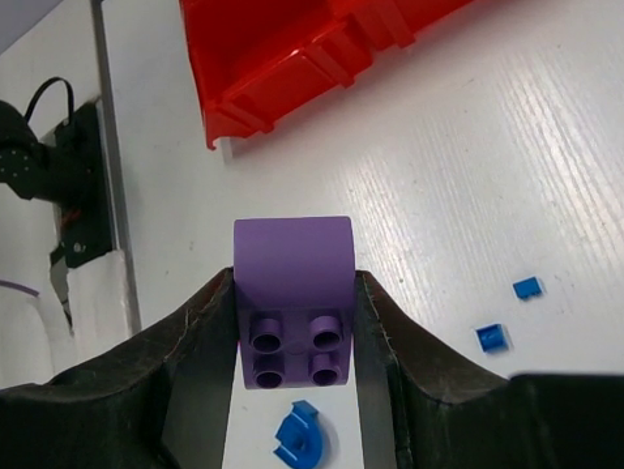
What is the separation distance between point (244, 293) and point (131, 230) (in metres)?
0.468

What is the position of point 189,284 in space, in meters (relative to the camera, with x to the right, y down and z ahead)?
(-0.120, 0.048, 0.508)

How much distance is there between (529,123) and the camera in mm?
367

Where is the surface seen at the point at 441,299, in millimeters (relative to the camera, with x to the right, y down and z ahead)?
(96, 48, 378)

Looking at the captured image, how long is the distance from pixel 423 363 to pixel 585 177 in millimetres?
317

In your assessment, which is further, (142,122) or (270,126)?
(142,122)

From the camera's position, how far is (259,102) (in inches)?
17.35

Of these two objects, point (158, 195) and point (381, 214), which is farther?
point (158, 195)

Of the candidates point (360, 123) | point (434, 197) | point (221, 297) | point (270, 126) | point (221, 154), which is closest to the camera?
point (221, 297)

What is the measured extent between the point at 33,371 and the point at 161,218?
26.6 centimetres

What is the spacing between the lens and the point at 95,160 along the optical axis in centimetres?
60.1

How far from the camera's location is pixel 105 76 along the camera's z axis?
64.1 cm

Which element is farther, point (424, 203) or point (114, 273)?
point (114, 273)

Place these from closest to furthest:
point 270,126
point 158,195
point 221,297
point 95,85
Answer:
point 221,297 → point 270,126 → point 158,195 → point 95,85

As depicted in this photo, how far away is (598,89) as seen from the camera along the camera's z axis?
347 mm

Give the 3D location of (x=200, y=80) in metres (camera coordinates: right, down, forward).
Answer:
(-0.108, -0.149, 0.490)

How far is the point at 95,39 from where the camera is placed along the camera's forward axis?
25.90 inches

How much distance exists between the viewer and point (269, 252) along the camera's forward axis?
0.136m

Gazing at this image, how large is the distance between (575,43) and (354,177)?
0.192m

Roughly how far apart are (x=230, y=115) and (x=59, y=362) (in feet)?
1.201

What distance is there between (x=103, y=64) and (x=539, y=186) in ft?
1.798

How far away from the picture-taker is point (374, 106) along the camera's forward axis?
436 millimetres

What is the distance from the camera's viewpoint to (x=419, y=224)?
0.397 m
